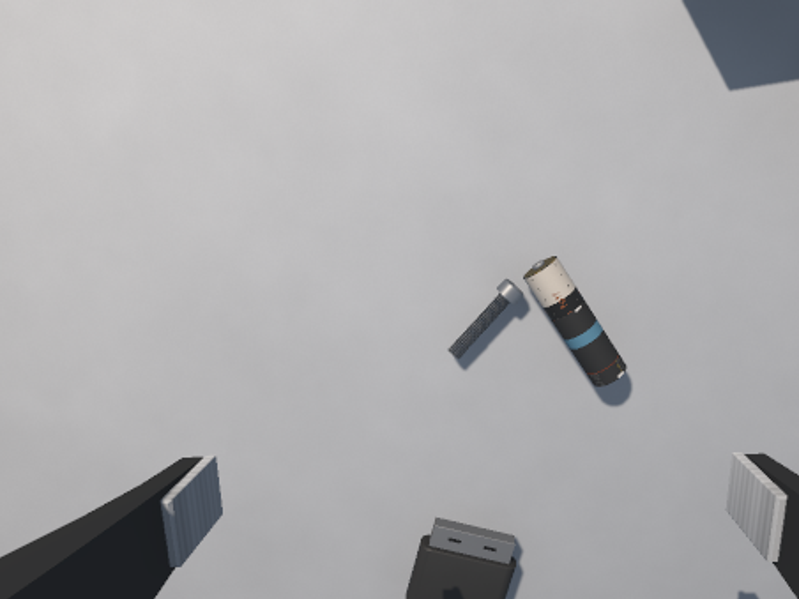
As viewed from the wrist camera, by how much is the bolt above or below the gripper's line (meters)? 0.012 meters up.
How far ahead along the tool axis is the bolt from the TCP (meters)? 0.096 meters.
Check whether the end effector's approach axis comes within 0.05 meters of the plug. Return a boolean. False
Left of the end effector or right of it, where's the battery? Right.
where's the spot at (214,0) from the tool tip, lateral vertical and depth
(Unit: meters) 0.087 meters left / 0.119 meters up / 0.103 meters forward.
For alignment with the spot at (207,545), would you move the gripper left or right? Left.
